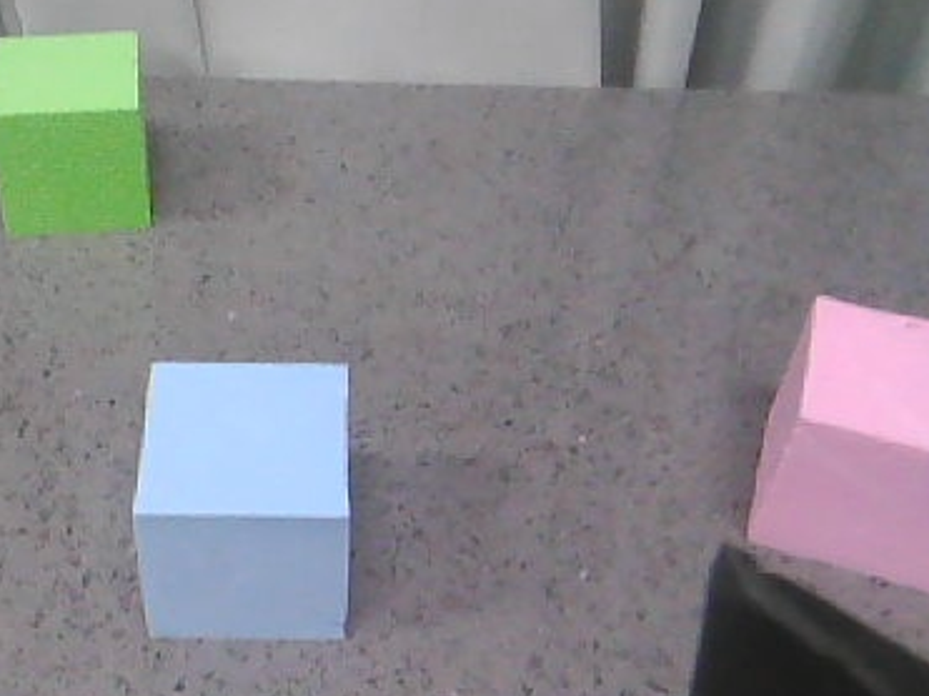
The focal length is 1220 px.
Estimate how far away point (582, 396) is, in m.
0.449
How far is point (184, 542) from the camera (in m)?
0.339
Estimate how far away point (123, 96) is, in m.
0.488
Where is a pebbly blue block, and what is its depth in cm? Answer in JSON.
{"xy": [241, 491], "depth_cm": 33.6}
